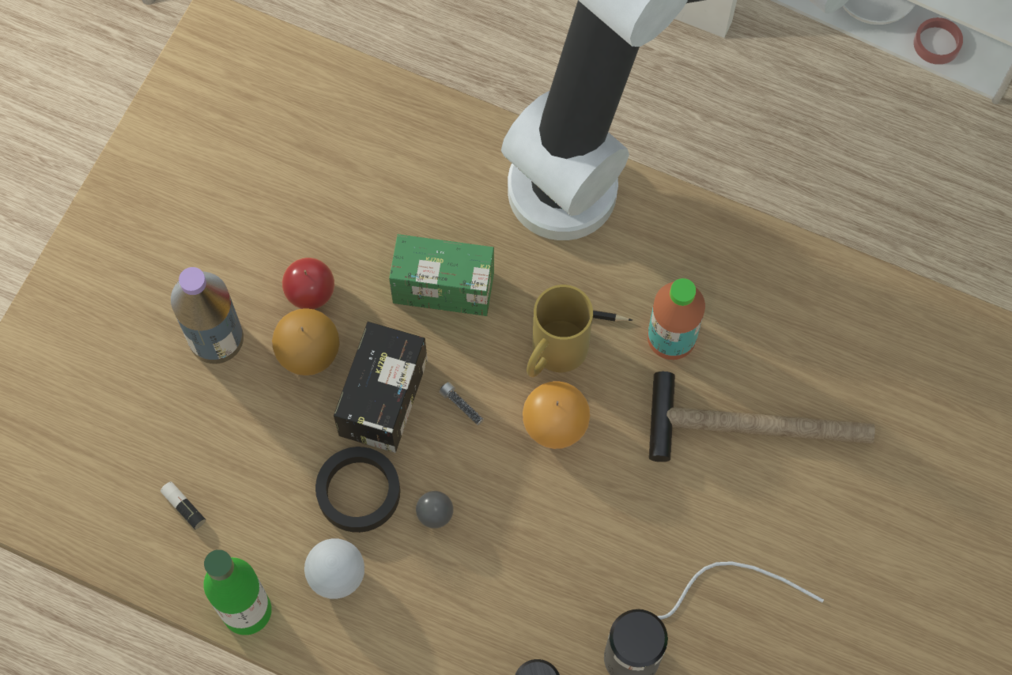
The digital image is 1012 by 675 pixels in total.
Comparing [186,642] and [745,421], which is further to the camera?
[186,642]

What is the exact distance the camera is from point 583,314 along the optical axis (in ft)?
7.22

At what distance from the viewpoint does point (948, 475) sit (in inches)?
86.17

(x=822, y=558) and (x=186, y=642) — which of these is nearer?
(x=822, y=558)

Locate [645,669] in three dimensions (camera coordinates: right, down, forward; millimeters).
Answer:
(157, 375, 2003)

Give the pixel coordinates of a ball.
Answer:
(334,568)

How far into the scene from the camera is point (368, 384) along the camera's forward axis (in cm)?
214.4

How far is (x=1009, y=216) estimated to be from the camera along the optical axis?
335.8cm

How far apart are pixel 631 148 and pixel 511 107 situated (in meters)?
0.25

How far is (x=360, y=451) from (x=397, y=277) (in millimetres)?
219

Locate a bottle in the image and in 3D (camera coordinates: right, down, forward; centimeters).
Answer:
(676, 319), at (20.5, -2.1, 213.6)

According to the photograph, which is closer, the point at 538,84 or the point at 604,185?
the point at 604,185

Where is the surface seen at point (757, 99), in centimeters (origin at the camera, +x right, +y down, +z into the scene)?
(48.7, -46.1, 344.8)

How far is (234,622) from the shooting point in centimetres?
204.9

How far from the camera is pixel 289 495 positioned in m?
2.18

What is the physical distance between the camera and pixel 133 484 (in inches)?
85.91

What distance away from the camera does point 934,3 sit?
10.813ft

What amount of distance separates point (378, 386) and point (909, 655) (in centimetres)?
71.0

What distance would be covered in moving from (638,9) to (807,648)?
30.82 inches
